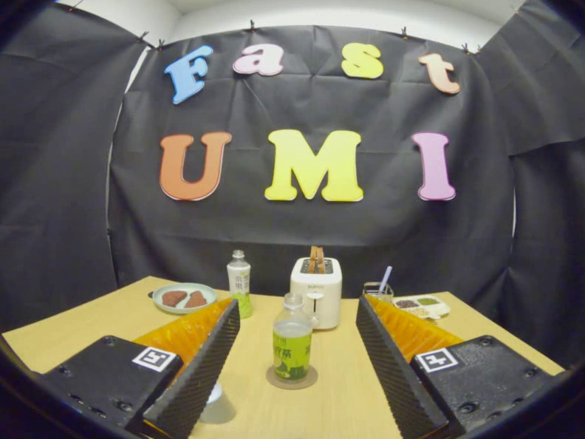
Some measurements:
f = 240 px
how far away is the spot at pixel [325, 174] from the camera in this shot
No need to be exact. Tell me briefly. Maybe 81 cm.
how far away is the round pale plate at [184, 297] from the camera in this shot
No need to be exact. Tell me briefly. Maybe 65 cm.
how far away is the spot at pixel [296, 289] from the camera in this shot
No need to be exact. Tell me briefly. Maybe 55 cm.
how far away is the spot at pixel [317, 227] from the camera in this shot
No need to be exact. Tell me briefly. Maybe 81 cm.
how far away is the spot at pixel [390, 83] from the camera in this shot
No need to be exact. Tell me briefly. Maybe 78 cm.
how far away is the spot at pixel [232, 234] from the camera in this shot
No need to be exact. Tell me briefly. Maybe 83 cm.
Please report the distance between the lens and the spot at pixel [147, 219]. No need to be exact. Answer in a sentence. It's about 85 cm away.
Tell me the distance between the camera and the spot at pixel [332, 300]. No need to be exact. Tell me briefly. Depth: 54 cm.
